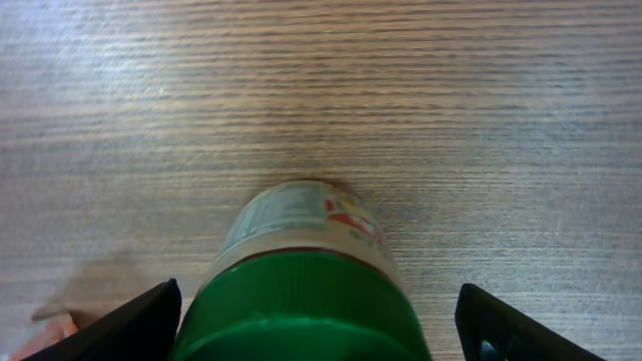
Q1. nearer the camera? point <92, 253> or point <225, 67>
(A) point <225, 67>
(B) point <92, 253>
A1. (A)

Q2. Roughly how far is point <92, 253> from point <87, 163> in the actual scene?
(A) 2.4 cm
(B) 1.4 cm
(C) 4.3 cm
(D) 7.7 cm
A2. (C)

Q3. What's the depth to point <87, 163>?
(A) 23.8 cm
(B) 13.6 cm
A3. (B)

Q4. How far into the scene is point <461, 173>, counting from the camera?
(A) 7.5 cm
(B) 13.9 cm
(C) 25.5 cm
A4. (B)

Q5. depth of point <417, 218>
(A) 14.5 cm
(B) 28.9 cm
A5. (A)

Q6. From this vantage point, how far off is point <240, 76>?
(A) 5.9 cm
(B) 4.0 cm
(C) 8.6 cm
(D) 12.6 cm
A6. (D)

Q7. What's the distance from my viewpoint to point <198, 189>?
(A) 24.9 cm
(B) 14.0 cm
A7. (B)

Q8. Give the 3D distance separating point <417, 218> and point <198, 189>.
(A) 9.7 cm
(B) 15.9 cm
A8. (A)

